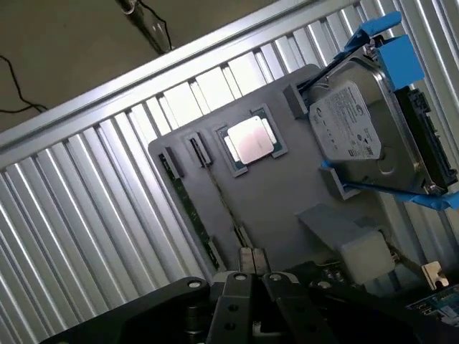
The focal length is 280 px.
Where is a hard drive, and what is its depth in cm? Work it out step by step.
Position in the image: (362, 132)
Endpoints: (346, 59), (400, 190)
Span in pixels = sqrt((400 - 346)^2 + (190 - 59)^2) = 142 px
Real span ≈ 9.7 cm
Depth = focal length * real span / span in pixels = 280 * 9.7 / 142 = 19.1 cm
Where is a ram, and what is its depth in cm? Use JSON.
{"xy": [191, 210], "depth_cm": 30.1}
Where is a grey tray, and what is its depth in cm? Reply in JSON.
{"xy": [287, 208], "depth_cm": 31.5}
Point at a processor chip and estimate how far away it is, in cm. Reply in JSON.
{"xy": [252, 140], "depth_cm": 29.6}
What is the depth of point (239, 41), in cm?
31.4
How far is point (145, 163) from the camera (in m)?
0.321
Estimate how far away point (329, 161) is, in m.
0.297
